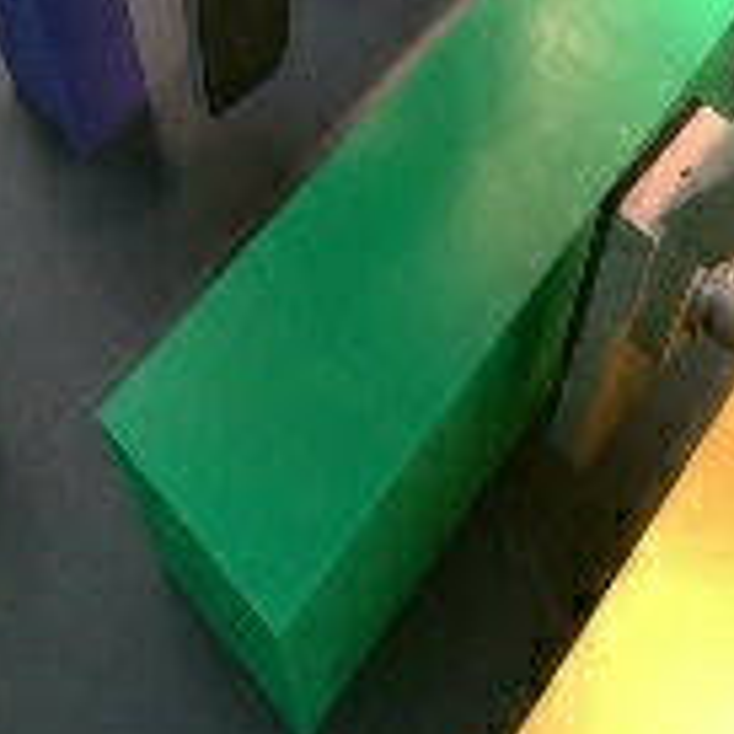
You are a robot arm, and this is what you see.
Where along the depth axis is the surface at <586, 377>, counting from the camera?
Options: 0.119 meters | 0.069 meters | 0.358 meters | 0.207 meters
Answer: 0.119 meters
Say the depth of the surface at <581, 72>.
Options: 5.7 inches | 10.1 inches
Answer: 5.7 inches
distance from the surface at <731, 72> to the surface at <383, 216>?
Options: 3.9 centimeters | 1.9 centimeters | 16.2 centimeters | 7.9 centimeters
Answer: 7.9 centimeters
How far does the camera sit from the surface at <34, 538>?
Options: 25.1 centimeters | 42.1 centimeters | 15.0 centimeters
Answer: 15.0 centimeters
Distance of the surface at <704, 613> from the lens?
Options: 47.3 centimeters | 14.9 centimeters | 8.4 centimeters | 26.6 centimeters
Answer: 8.4 centimeters
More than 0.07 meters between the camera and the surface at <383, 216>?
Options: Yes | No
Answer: Yes
